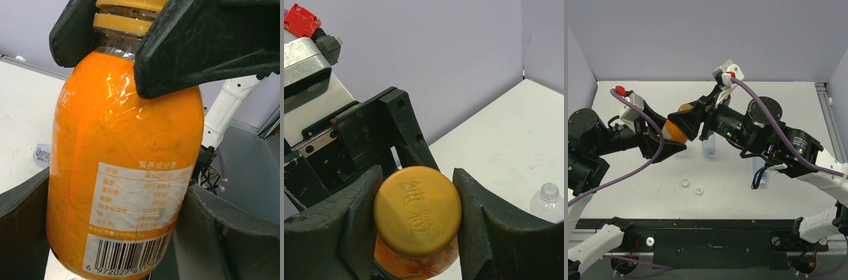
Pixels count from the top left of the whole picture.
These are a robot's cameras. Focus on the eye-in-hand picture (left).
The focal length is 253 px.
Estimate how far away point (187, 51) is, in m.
0.073
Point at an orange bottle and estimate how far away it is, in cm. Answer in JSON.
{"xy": [125, 152], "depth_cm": 8.1}
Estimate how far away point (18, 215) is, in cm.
8.8
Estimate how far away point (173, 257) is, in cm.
54.5
